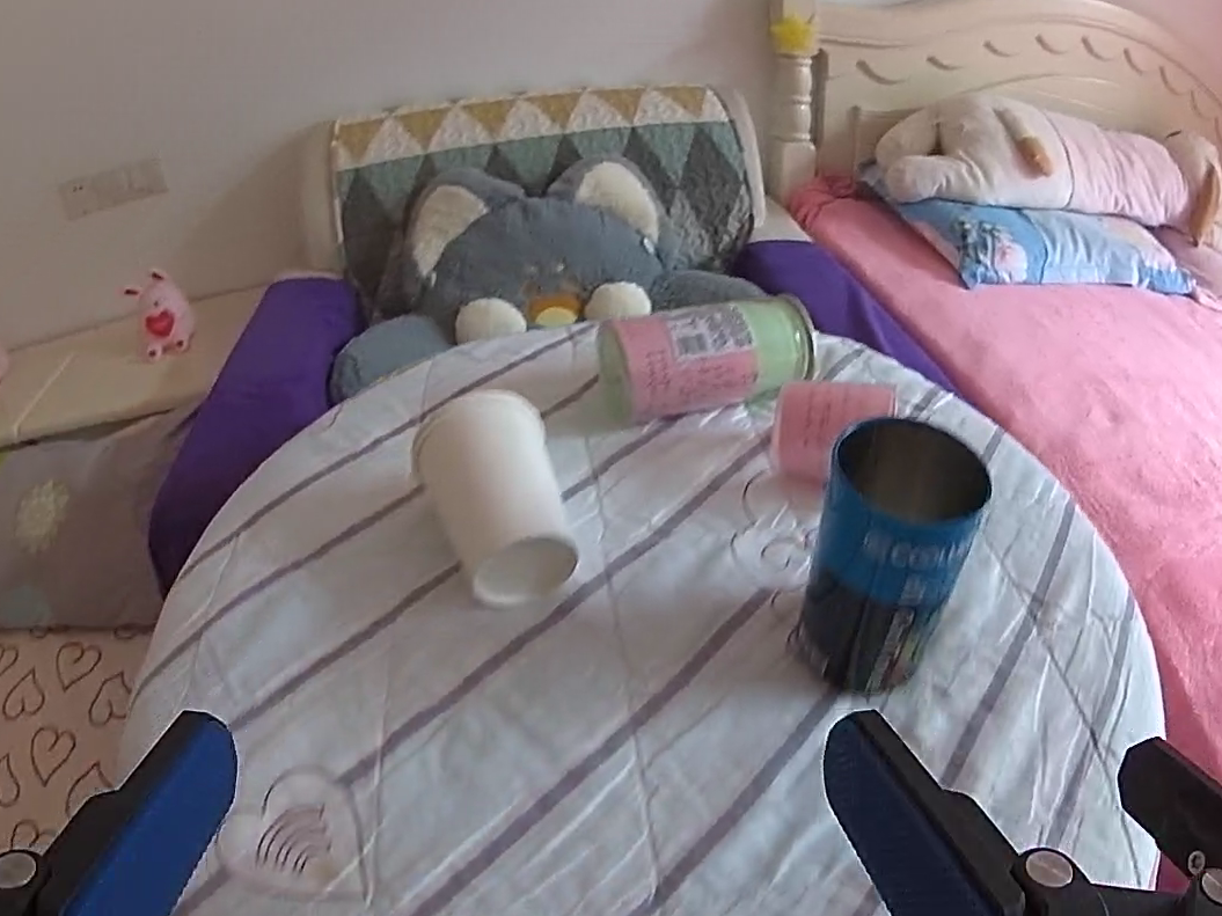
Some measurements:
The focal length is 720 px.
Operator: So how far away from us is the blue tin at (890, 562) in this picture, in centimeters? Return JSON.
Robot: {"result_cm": 24}
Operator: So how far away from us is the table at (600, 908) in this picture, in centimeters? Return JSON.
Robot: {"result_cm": 24}
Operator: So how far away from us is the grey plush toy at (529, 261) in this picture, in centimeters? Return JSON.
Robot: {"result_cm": 96}
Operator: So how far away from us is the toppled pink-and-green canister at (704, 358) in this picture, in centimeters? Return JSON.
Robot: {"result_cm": 42}
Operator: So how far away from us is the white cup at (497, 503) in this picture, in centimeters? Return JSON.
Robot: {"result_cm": 33}
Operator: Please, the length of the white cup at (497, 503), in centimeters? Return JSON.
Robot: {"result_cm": 11}
